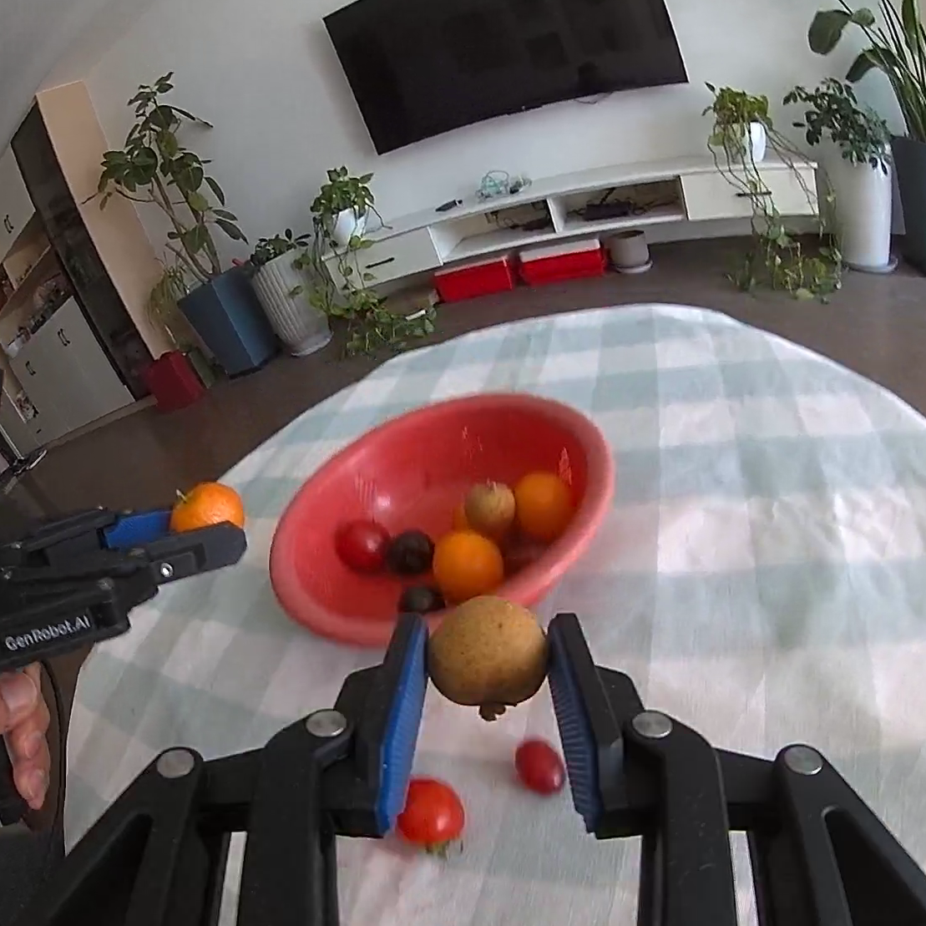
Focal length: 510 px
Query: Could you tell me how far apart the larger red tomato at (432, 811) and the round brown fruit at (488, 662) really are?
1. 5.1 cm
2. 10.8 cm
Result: 2. 10.8 cm
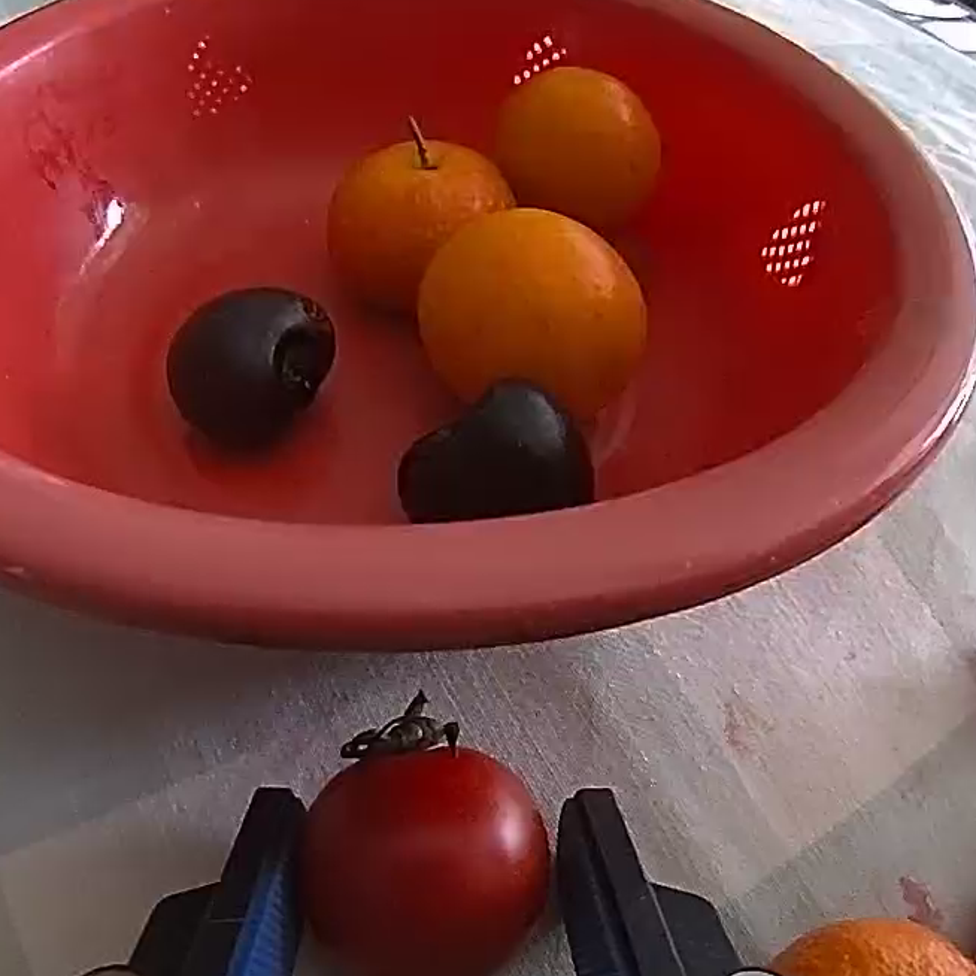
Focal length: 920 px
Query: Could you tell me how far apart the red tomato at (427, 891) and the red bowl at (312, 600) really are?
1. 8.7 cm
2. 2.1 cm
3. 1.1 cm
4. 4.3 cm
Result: 4. 4.3 cm
